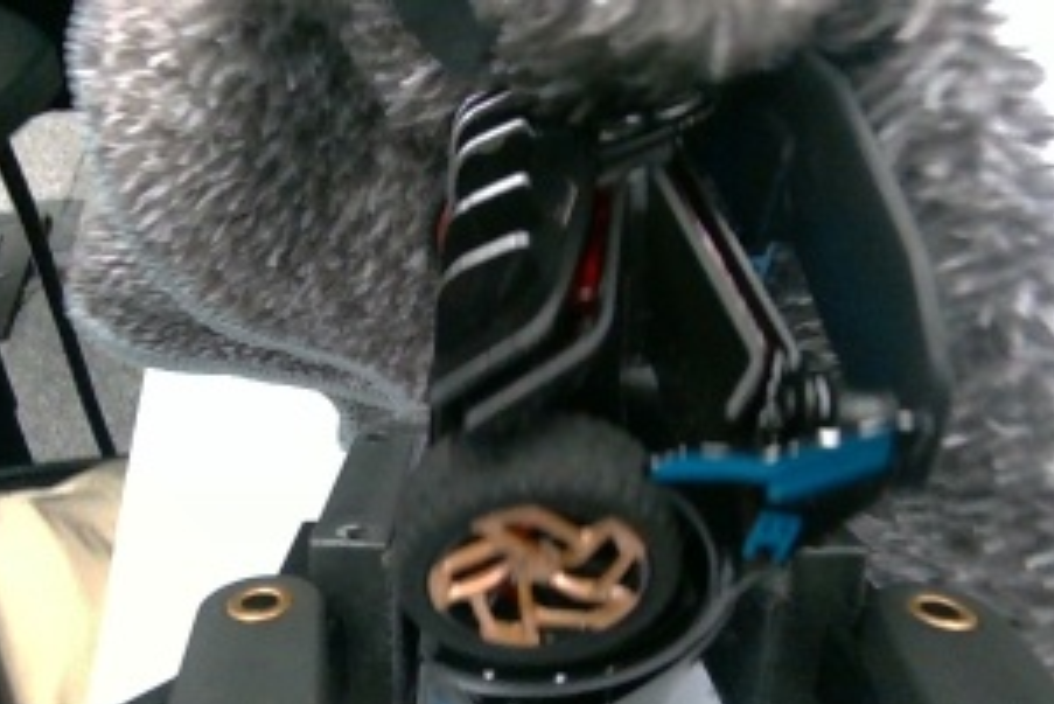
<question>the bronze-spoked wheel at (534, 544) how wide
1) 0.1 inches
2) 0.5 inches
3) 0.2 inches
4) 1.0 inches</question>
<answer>4</answer>
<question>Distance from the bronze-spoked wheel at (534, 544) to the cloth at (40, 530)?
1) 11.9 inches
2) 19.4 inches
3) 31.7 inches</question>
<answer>1</answer>
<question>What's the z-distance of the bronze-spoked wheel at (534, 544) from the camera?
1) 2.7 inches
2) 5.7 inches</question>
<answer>1</answer>
